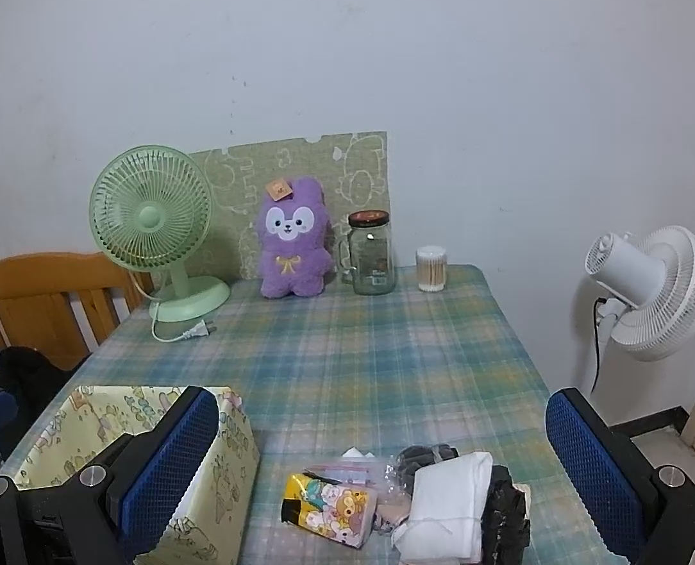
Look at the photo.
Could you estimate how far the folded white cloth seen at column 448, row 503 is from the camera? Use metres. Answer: 0.247
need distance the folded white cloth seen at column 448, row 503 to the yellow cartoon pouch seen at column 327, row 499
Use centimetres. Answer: 9.8
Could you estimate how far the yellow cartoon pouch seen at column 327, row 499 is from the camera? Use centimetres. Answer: 28.6
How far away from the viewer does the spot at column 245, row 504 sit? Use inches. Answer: 12.4
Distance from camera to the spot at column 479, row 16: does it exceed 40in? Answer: no
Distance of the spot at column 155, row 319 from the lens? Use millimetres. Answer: 693
